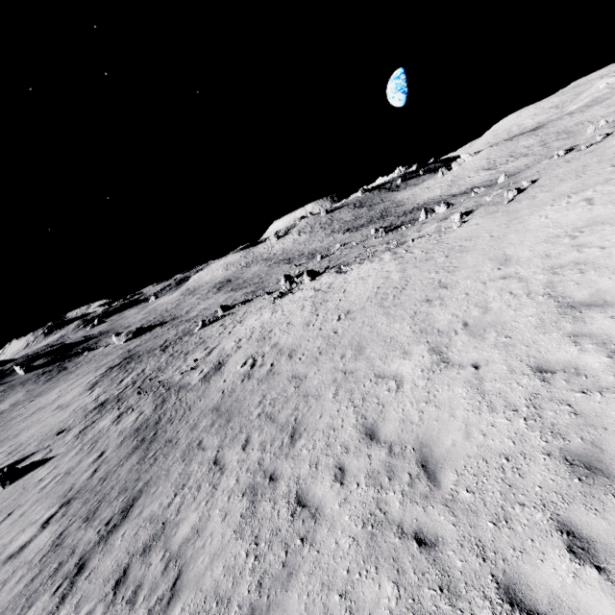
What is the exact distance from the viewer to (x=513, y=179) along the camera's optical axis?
19.5 m

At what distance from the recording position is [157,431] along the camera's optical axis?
14.4 metres

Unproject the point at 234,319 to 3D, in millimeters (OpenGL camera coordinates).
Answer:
(-8295, -1373, -35156)

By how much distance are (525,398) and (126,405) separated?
76.6ft

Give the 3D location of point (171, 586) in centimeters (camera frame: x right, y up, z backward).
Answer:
(-288, -590, -650)

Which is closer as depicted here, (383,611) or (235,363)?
(383,611)

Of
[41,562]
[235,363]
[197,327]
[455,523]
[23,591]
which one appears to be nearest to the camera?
[455,523]

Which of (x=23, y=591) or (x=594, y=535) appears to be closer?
(x=594, y=535)

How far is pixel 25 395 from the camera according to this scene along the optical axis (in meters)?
52.6

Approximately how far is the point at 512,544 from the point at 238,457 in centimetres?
728

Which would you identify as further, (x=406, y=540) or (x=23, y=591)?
(x=23, y=591)

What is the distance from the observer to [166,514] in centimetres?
870

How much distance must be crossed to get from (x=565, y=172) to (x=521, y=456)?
49.0ft

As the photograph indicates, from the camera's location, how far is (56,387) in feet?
151

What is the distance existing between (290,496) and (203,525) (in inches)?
98.5

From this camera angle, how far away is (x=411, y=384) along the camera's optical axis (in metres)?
8.26

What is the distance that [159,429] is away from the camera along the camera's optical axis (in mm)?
14516

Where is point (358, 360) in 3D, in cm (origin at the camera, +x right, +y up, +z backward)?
(182, -189, -1091)

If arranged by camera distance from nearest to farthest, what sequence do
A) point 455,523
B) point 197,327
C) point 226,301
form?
point 455,523
point 197,327
point 226,301

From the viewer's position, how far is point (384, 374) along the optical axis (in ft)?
30.8

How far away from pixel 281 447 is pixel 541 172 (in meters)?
18.9

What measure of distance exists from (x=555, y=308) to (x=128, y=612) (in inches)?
465

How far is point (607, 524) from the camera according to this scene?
393cm
